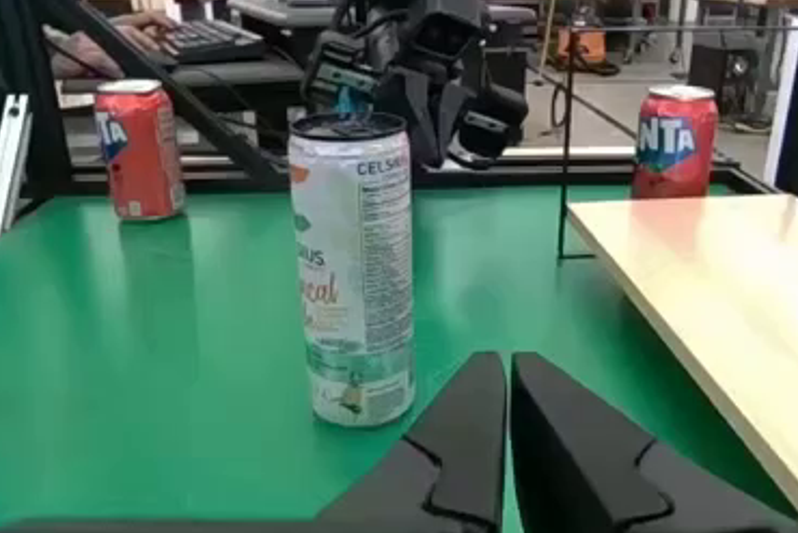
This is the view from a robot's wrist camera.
Judged by distance to the camera, the silver can @ (350,149) versus the red can @ (134,115) is closer.
With respect to the red can @ (134,115), the silver can @ (350,149) is positioned to the right in the frame.
